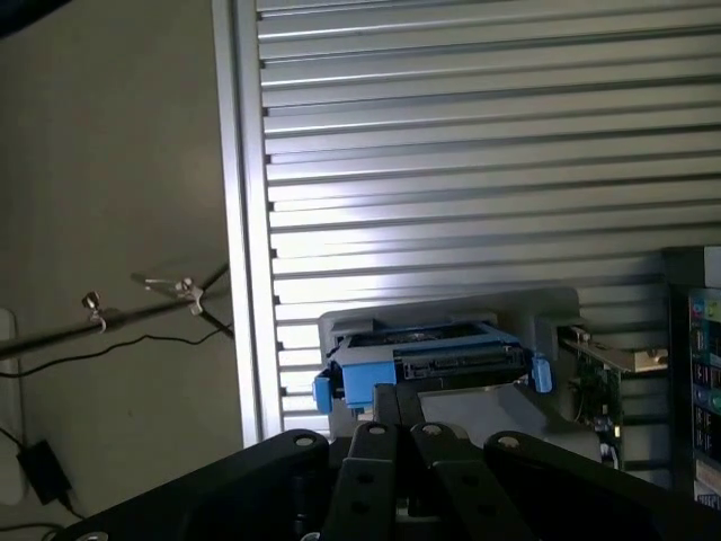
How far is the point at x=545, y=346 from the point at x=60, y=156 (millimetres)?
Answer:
roughly 1486mm
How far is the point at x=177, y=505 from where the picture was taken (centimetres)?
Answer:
roughly 7.9cm
